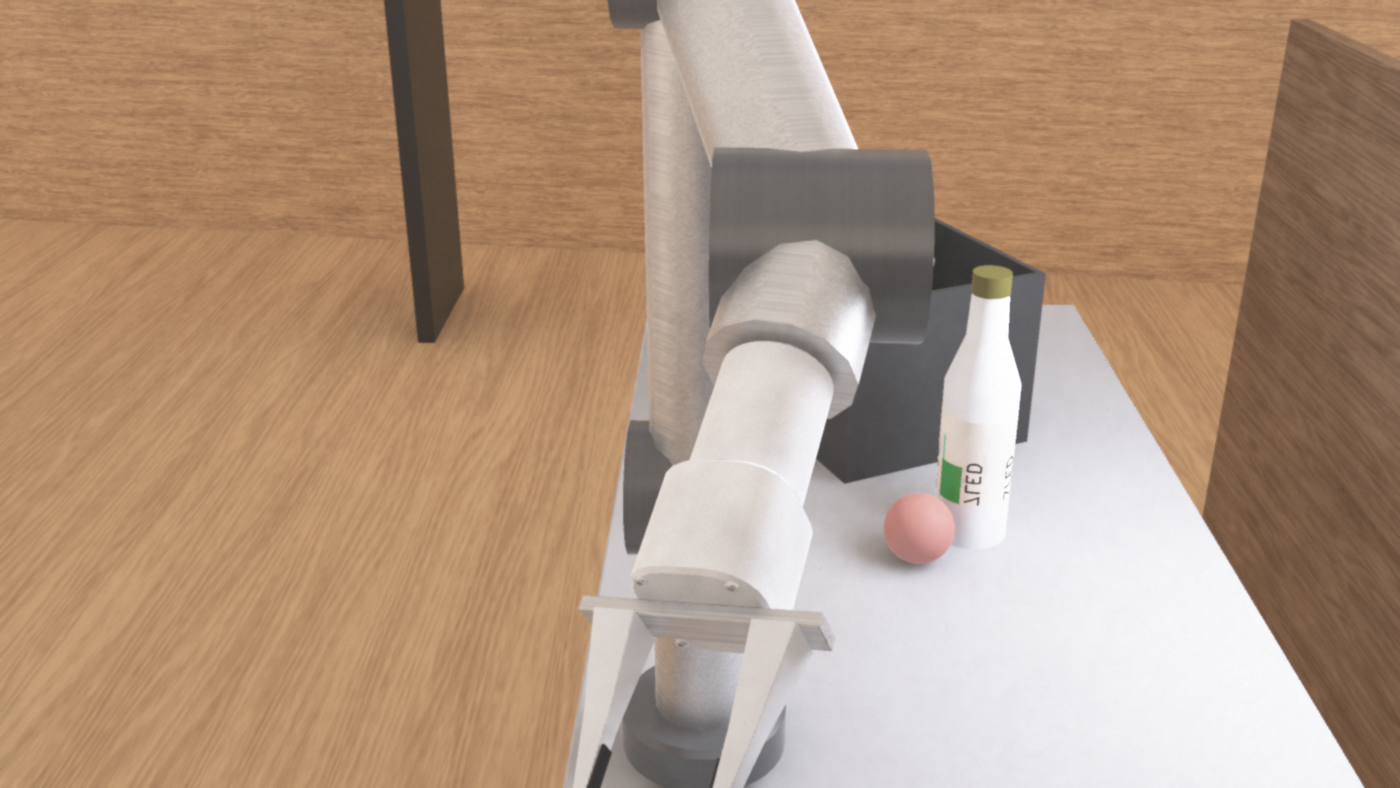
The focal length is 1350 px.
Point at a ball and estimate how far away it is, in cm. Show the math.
Pixel: (918, 528)
Edges: (883, 528), (954, 528)
Size in pixels = 954 - 883 = 71 px
Physical size ≈ 5.6 cm
Depth = focal length * physical size / size in pixels = 1350 * 5.6 / 71 = 106.5 cm
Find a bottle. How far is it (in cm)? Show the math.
Pixel: (980, 417)
Edges: (968, 548), (992, 266)
Size in pixels = sqrt((992 - 968)^2 + (548 - 266)^2) = 283 px
Physical size ≈ 23.7 cm
Depth = focal length * physical size / size in pixels = 1350 * 23.7 / 283 = 113.1 cm
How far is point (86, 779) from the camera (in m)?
2.10
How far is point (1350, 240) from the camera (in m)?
1.32
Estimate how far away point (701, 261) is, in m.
0.72
